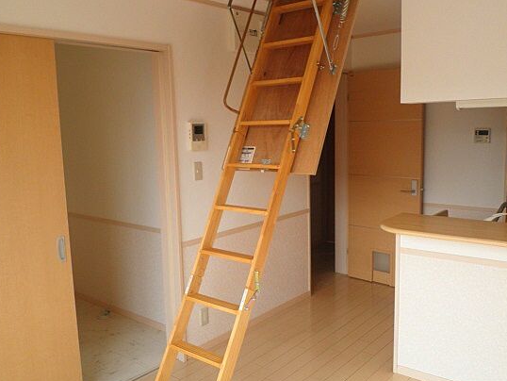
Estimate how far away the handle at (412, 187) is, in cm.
394.8
